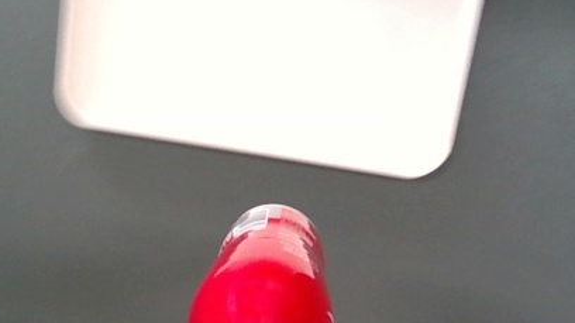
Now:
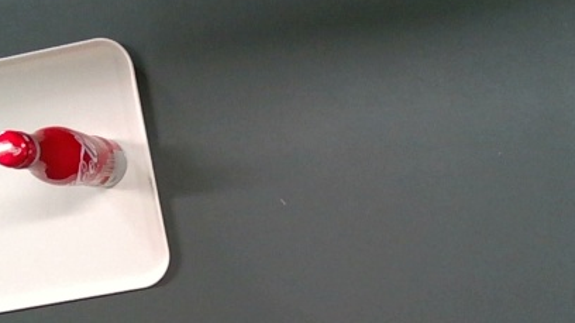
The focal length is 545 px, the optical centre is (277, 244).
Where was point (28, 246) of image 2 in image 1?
[292, 88]
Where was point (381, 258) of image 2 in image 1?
out of view
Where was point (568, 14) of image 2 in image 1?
out of view
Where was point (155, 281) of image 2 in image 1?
[417, 175]
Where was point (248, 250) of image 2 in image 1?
[529, 178]
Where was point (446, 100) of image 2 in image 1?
out of view
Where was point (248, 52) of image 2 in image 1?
out of view
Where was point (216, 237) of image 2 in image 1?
[501, 152]
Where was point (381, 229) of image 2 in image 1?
out of view
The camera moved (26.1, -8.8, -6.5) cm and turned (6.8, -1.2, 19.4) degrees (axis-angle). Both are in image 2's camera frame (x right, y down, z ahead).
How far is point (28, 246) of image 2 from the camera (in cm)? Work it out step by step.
In image 1: (292, 88)
Lens distortion: small
With the camera's turn undone = (292, 88) rotated by (-6.8, 1.2, -19.4) degrees = (262, 157)
Parallax in x = 262 − 28 = 234 px
Pixels from centre = 262 − 277 = -15 px
Depth = (focal length × move right − pixels from centre × move ahead) ÷ parallax = (545 × 26.1 − (-15) × (-6.5)) ÷ 234 = (14224.5 − 97.5) ÷ 234 = 14127 ÷ 234 = 60.4 cm
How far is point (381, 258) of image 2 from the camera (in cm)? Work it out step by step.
In image 1: out of view, so can't triangulate
Estimated depth ≈ 58.5 cm
